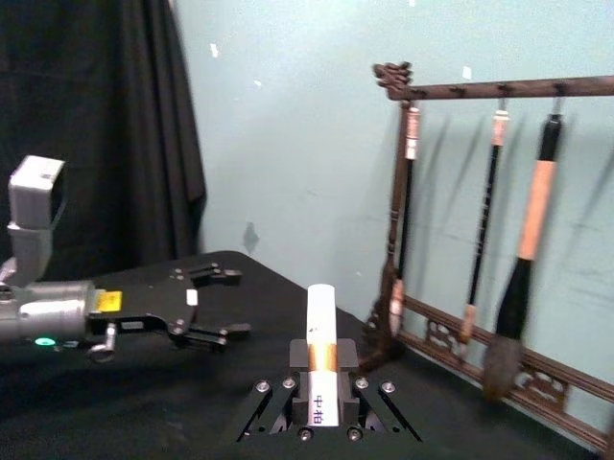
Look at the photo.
depth at pixel (233, 268) ... 0.790 m
real distance pixel (233, 268) to pixel (277, 38) ... 0.447 m
closer one (pixel (277, 38), pixel (142, 288)) ... pixel (142, 288)
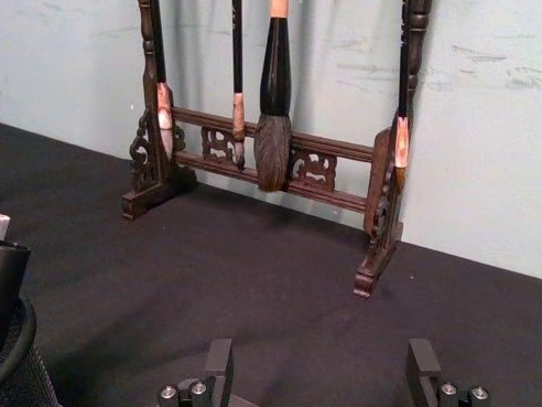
depth at pixel (489, 8) ... 0.306 m
real distance pixel (489, 8) to pixel (192, 247) ... 0.311 m
closer one (pixel (192, 247), pixel (404, 77)) ... pixel (404, 77)
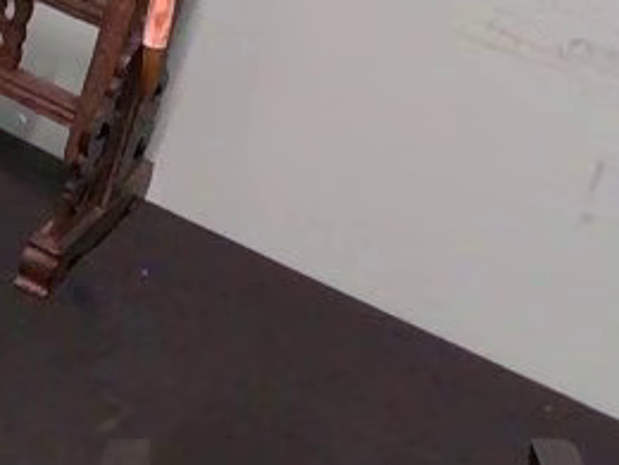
depth at pixel (77, 449) ... 0.310 m
real distance pixel (10, 296) to pixel (284, 287) ... 0.124 m
closer one (pixel (48, 444), pixel (10, 296)) ... pixel (48, 444)
